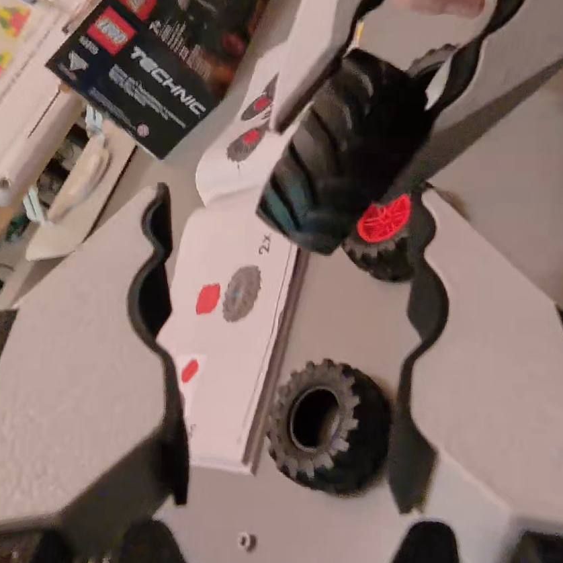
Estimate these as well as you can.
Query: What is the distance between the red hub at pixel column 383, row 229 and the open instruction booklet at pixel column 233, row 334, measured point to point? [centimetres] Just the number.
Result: 12.0
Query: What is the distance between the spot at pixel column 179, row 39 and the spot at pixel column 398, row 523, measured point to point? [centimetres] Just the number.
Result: 45.2
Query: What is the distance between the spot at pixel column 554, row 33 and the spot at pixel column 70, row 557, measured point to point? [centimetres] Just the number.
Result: 15.7
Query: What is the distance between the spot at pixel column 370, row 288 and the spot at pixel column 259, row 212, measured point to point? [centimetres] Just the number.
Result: 14.6
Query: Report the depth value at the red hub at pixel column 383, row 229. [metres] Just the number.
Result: 0.271
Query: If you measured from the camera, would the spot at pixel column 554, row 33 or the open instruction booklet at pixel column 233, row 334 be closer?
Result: spot at pixel column 554, row 33
